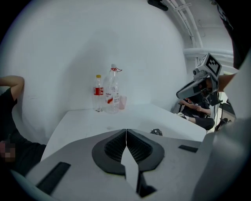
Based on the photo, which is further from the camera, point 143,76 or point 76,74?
point 143,76

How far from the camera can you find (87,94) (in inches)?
14.69

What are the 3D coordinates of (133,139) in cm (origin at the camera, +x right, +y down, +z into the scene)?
(1.1, 6.2, 8.5)

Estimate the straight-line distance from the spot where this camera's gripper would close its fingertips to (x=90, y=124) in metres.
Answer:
0.248

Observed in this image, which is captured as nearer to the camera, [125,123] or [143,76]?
[125,123]

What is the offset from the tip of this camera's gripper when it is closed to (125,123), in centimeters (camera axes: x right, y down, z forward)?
(-1.2, 7.3, 19.4)

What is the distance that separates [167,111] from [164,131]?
1.021 ft

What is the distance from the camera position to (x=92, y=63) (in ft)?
1.067

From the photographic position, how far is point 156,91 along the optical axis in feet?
2.262

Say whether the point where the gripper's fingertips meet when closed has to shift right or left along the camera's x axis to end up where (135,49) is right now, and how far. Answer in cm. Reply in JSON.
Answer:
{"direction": "right", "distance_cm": 7.8}

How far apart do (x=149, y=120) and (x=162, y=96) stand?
60.8 centimetres

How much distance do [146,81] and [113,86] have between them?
1.256 ft

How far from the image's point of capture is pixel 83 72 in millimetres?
321

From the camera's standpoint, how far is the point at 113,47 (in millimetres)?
345

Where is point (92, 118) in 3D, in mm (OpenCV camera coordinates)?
(-195, 106, 305)

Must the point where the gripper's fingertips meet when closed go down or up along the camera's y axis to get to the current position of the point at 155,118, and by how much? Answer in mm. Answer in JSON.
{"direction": "down", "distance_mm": 70}

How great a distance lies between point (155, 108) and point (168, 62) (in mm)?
718

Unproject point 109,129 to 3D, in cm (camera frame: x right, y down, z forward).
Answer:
(-7.3, 13.5, 25.1)

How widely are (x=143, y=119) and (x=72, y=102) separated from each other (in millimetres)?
502

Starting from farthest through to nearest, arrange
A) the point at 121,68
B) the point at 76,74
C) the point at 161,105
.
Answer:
the point at 161,105 → the point at 121,68 → the point at 76,74

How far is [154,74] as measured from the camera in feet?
1.951

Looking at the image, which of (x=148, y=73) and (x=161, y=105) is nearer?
(x=148, y=73)

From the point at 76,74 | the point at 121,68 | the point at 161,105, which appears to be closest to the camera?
the point at 76,74

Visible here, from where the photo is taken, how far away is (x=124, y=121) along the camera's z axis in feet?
1.070

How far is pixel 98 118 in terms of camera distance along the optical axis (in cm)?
31.9

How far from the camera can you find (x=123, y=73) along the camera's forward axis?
44.3 cm

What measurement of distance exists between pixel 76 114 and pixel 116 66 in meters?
0.431
